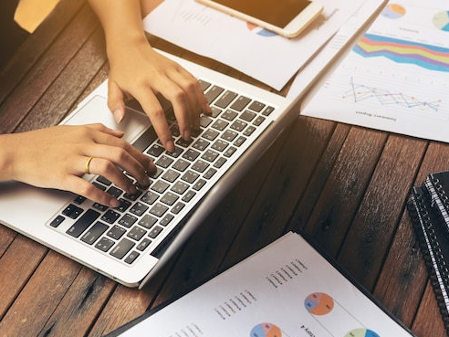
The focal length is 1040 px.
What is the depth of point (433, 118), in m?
1.199
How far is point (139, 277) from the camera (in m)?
1.028
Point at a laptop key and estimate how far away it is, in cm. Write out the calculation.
Position in the image: (83, 223)
Endpoints: (70, 235), (96, 211)
Size in the image = √((96 − 70)² + (235 − 211)²) = 35 px
Actual size ≈ 3.6 cm
Depth = focal length × actual size / size in the image = 1040 × 3.6 / 35 = 107.0 cm
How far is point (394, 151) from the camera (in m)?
1.167
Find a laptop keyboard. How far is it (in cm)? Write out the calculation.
Position in the image: (168, 179)
Endpoints: (88, 245), (263, 102)
Size in the image = √((263 − 88)² + (245 − 102)²) = 226 px
Actual size ≈ 23.8 cm
Depth = focal length × actual size / size in the image = 1040 × 23.8 / 226 = 109.5 cm
